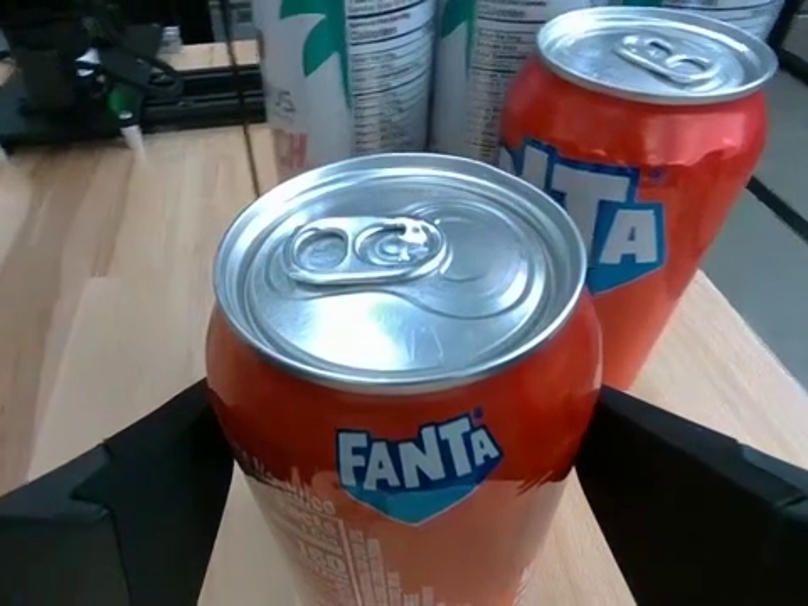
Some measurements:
Prompt: Where does the shelf plank at [756, 396] sit laterally compared with the fingertips? Measure in cm.
Response: right by 13.8

Prompt: Where does the orange Fanta can at [401, 371] sit laterally compared with the fingertips? Measure in cm.
Response: left by 0.6

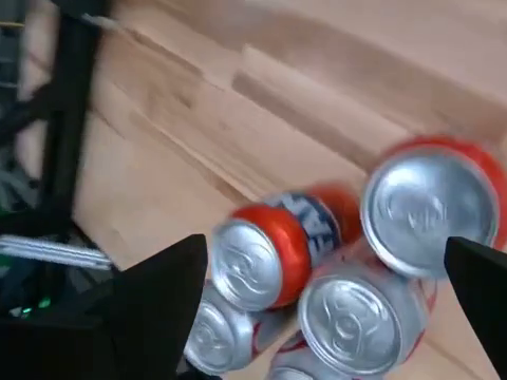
Prompt: Where does the can tops at [438, 206] sit laterally compared with the fingertips? Measure in cm.
Response: right by 4.3

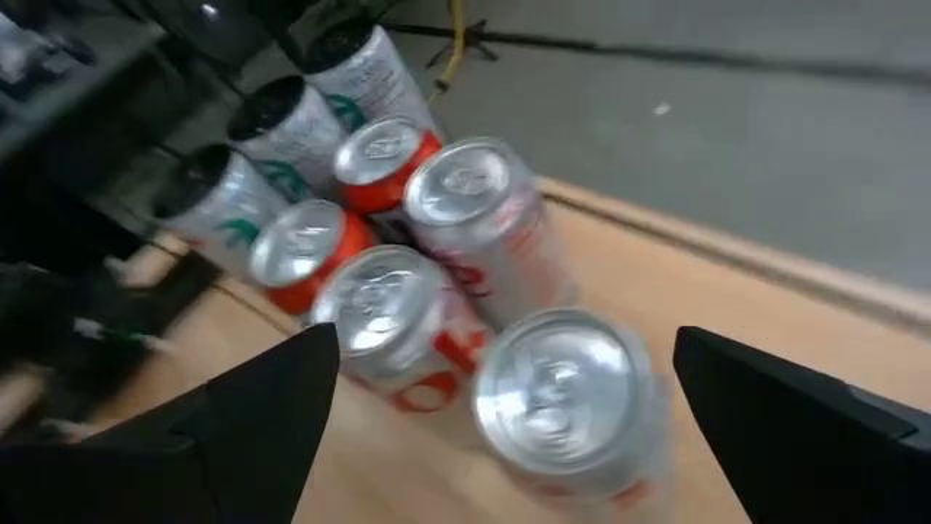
Prompt: Where does the silver can sit laterally compared with the fingertips? Measure in cm.
Response: right by 1.7

